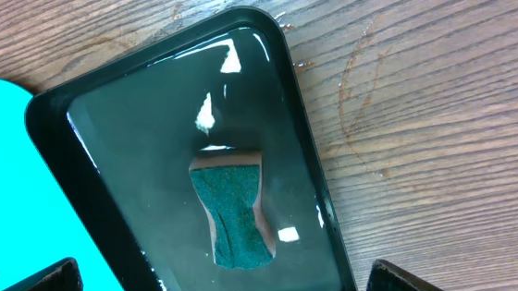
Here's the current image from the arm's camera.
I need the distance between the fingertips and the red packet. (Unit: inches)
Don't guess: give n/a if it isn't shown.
n/a
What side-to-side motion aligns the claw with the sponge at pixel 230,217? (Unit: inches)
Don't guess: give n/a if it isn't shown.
right by 0.2 in
